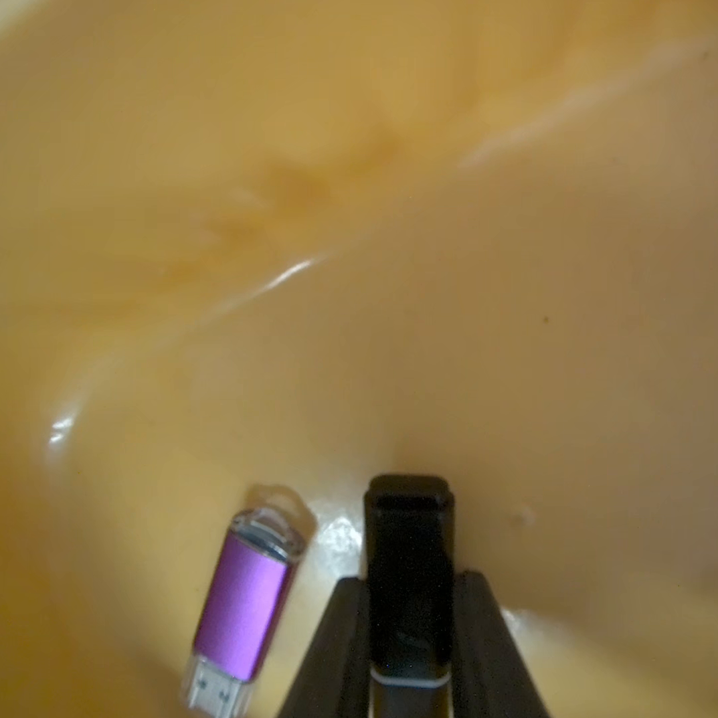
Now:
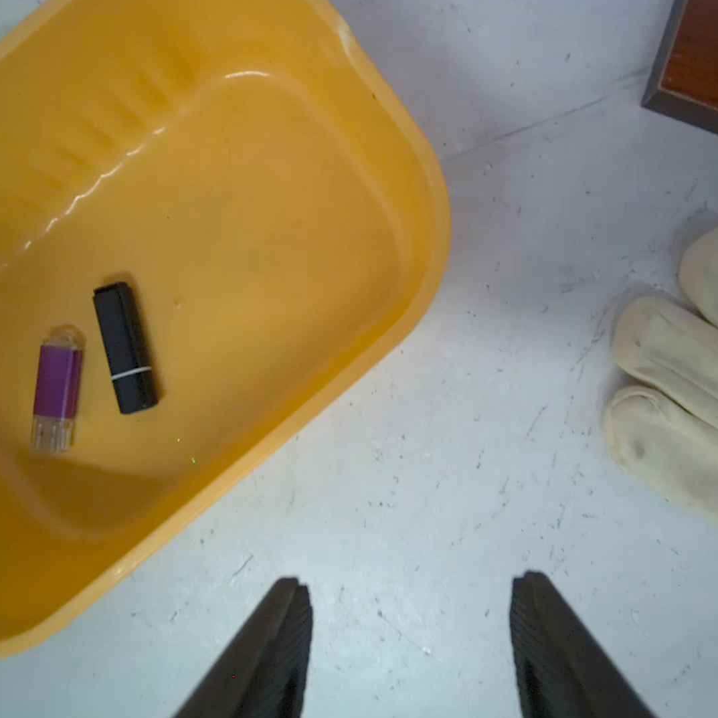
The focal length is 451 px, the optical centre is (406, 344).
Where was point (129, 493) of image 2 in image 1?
out of view
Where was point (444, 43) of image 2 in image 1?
out of view
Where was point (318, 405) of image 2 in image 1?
out of view
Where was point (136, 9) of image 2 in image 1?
out of view
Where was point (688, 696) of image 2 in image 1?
out of view
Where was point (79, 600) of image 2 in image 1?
out of view
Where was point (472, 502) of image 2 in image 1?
out of view
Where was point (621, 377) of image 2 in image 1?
out of view
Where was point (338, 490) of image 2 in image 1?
out of view
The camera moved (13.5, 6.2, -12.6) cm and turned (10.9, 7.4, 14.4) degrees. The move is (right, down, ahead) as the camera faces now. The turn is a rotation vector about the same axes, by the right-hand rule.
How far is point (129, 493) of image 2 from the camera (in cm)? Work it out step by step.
Same point in image 1: out of view, so can't triangulate
Estimated depth ≈ 21.4 cm
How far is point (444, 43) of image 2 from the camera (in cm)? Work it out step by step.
Same point in image 1: out of view, so can't triangulate
Estimated depth ≈ 22.1 cm
